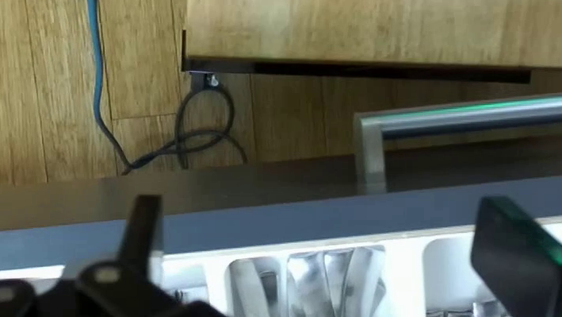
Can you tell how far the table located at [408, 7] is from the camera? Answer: 13.3 in
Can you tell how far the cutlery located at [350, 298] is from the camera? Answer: 14.7 in
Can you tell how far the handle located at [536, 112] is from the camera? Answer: 11.8 in
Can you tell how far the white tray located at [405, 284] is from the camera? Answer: 14.3 in
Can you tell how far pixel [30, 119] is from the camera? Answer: 39.5 in
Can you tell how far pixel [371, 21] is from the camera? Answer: 13.2 in
